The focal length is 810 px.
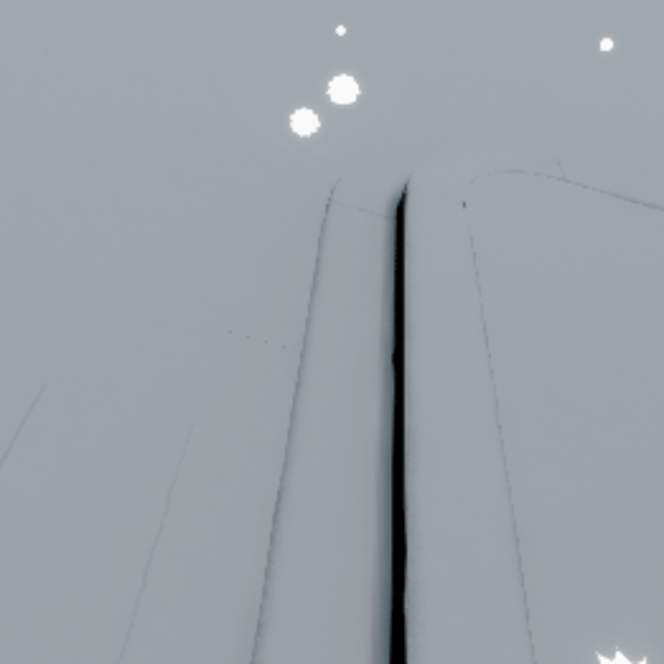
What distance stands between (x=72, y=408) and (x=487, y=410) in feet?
5.23

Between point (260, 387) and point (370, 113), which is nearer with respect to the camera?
point (260, 387)

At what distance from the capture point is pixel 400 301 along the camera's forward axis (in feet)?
13.1

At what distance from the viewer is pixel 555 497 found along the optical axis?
317 cm

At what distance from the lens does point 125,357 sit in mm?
3404

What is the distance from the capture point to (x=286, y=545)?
2882mm

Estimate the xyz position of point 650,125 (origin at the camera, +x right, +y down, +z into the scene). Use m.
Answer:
(2.87, -1.92, 7.48)

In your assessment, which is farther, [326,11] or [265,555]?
[326,11]

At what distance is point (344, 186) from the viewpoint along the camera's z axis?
4865 millimetres

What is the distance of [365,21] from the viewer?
25.5 ft

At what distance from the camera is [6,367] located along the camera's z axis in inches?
125

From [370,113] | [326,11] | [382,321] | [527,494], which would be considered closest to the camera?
[527,494]

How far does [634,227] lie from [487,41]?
4012 mm

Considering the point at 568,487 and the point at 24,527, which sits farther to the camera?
the point at 568,487

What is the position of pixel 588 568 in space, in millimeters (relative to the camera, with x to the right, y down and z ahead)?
(820, 730, 2968)

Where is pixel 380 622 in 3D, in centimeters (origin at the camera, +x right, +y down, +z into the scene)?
(13, 87, 280)

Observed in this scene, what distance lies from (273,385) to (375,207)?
1656 millimetres

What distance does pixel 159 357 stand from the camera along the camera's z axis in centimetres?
347

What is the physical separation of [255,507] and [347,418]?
1.83ft

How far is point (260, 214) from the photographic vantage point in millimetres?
4517

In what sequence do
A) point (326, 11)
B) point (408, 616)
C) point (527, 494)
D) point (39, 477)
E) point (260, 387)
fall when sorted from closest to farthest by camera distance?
point (408, 616) → point (39, 477) → point (527, 494) → point (260, 387) → point (326, 11)

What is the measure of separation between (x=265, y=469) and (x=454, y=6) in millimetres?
7460

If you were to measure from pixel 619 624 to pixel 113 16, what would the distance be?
17.9 feet
